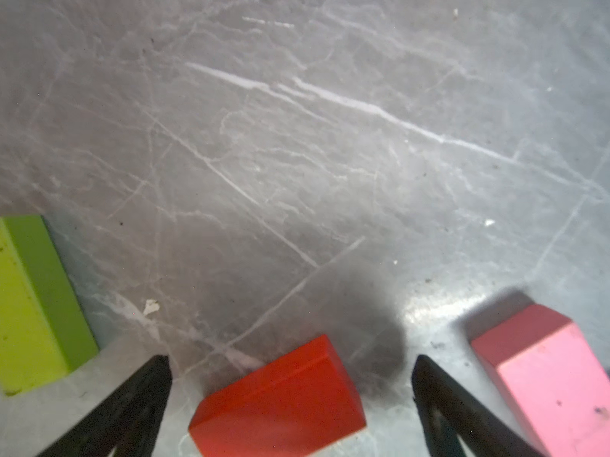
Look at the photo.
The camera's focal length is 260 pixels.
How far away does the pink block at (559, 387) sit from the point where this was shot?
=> It's 93mm away.
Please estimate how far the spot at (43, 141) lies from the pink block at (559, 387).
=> Straight line: 208mm.
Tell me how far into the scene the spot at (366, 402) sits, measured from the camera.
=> 109mm or so.
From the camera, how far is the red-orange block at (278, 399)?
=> 94mm or so.
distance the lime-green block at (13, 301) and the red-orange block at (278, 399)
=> About 104mm apart.
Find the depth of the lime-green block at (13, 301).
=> That's 89mm.
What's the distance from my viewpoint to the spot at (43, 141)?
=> The depth is 97mm.
